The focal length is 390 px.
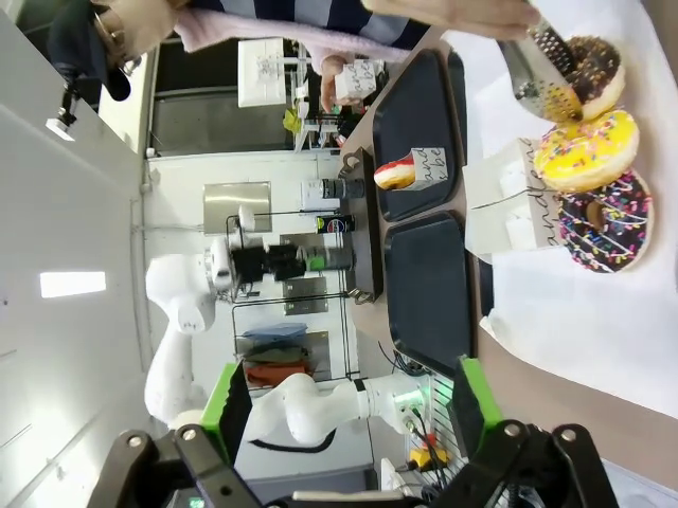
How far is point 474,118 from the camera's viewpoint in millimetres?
432

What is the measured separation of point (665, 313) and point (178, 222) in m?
3.771

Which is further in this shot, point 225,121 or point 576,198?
point 225,121

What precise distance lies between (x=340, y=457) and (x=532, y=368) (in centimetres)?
361.5

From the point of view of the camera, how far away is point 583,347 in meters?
0.298

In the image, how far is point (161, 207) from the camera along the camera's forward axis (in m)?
3.500

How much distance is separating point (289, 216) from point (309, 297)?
2.616ft

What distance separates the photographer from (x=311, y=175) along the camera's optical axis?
3638 millimetres

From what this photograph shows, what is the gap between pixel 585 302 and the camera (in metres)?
0.294

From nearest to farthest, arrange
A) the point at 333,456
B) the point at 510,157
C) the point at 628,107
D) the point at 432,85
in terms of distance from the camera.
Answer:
the point at 628,107 < the point at 510,157 < the point at 432,85 < the point at 333,456

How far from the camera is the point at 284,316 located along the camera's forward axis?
3.626m

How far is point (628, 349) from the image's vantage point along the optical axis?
243mm

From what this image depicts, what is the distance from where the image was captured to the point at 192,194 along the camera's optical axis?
11.590 feet

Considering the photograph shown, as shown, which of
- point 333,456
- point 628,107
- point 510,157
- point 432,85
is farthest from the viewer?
point 333,456

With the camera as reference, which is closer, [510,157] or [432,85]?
[510,157]

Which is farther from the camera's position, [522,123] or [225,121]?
[225,121]

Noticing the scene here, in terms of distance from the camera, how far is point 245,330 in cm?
359.9

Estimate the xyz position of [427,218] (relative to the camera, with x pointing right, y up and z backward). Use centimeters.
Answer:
(15.1, 7.6, -60.7)

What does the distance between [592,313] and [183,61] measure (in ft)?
13.938

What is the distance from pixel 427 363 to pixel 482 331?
0.184 meters

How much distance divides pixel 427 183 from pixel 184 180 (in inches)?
135.09

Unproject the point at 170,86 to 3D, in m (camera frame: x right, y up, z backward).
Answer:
(-1.688, 1.860, -3.460)

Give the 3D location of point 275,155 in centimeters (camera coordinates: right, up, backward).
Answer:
(-55.6, 107.6, -361.5)
